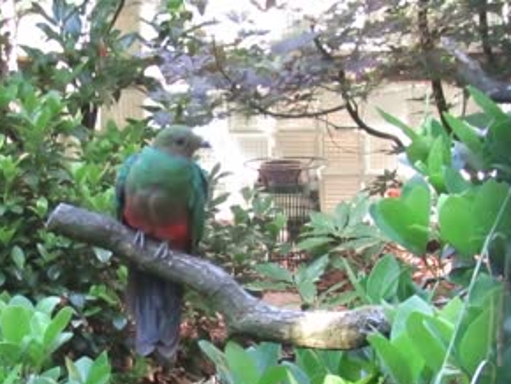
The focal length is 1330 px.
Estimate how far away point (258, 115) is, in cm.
229.2
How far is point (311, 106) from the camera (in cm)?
227.3
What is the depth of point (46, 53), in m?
2.485
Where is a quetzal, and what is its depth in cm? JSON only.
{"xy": [164, 219], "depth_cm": 187.0}
